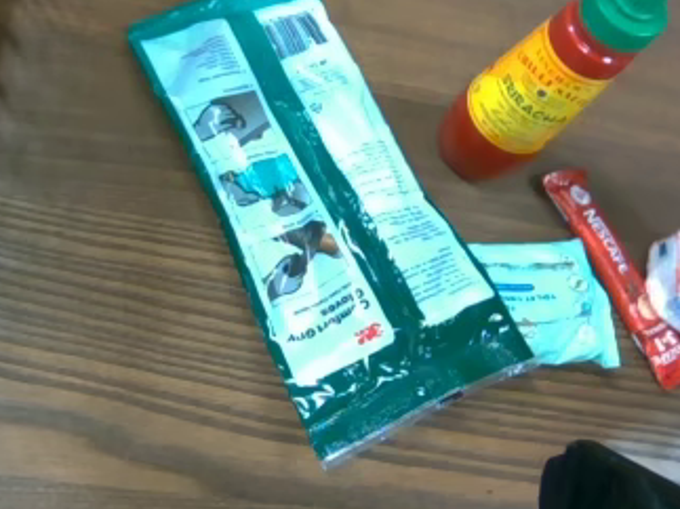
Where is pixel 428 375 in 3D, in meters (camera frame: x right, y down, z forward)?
(0.045, 0.064, 0.377)

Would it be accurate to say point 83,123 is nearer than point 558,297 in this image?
Yes

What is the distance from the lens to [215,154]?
0.403 m

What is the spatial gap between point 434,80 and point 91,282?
276mm

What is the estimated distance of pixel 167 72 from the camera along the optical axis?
0.414m

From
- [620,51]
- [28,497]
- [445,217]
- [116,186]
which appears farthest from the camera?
[445,217]

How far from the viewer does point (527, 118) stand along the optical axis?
408mm

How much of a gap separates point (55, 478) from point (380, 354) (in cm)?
18.0

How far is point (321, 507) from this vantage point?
372mm

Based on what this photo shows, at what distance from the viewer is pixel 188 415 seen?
1.194 ft

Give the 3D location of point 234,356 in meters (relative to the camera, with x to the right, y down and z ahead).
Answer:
(-0.060, 0.057, 0.382)

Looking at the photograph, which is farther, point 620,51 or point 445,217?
point 445,217

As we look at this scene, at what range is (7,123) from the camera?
38.2 centimetres

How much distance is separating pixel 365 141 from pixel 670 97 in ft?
0.893

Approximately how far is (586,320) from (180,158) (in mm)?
261

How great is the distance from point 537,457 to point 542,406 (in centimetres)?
3.0

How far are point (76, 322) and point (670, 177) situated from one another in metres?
0.426

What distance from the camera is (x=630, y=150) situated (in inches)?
20.78

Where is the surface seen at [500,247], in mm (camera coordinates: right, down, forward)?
(96, -5, 442)

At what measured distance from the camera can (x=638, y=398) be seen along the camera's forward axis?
0.458 m

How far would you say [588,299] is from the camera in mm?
437

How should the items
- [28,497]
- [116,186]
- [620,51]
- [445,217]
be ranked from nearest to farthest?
1. [28,497]
2. [620,51]
3. [116,186]
4. [445,217]

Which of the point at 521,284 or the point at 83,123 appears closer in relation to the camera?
the point at 83,123
